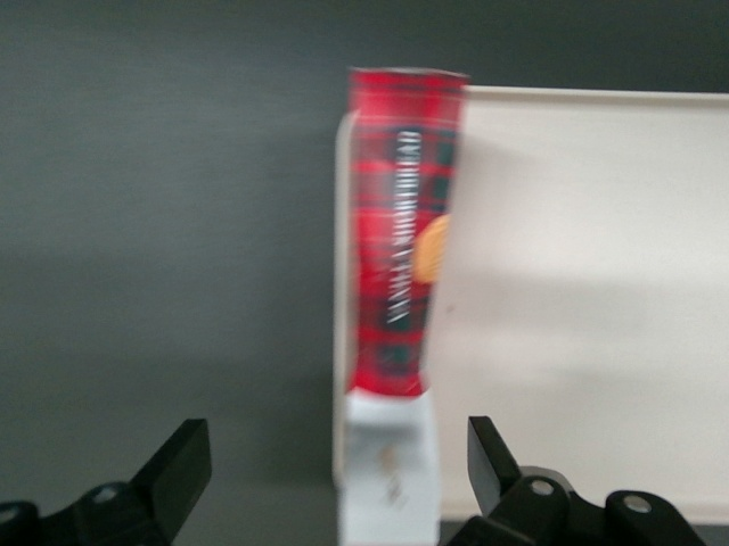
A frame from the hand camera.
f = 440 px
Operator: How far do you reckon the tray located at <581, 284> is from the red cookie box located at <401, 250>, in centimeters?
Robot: 17.2 cm
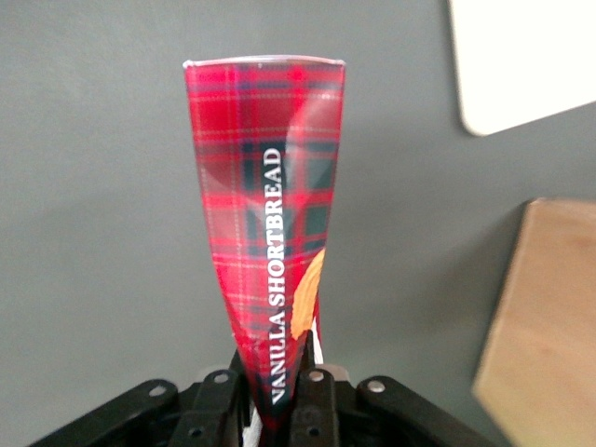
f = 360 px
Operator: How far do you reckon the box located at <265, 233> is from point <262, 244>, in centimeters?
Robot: 0.3 cm
